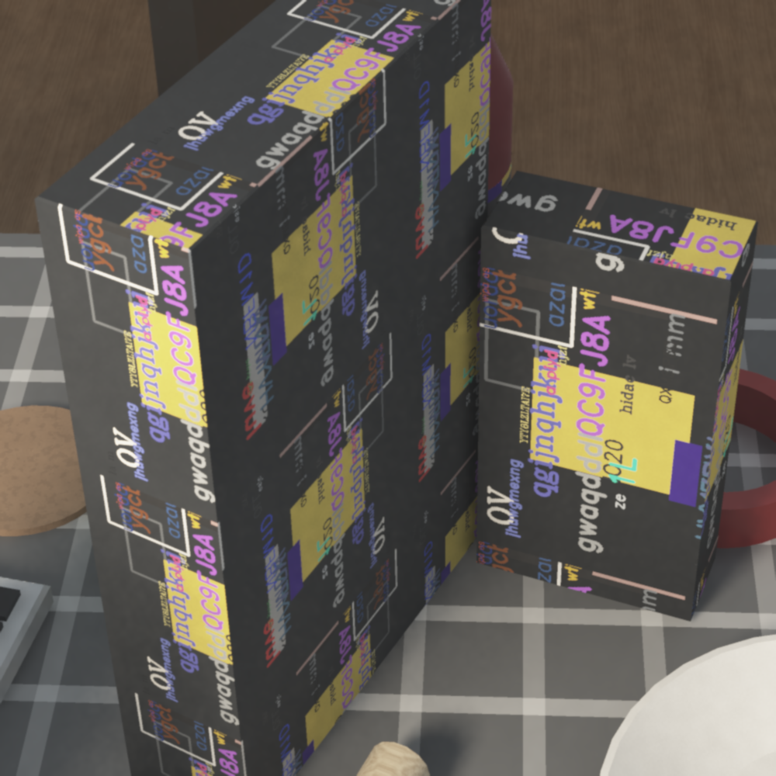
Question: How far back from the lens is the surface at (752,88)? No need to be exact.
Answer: 259 cm

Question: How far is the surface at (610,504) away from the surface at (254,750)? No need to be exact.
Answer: 18 cm

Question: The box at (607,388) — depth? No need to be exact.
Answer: 78 cm

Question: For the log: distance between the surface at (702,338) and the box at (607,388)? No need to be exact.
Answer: 5 cm

